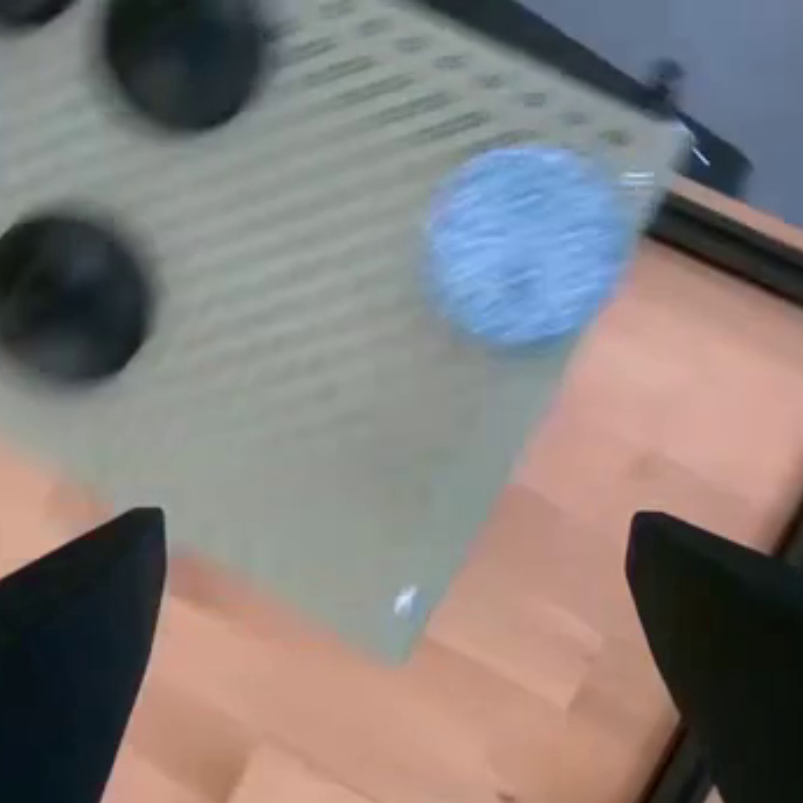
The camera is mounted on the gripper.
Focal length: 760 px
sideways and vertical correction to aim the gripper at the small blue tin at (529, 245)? Right by 48 millimetres, then up by 23 millimetres
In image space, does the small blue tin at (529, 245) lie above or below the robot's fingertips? Above
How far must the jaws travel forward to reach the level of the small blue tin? 137 millimetres
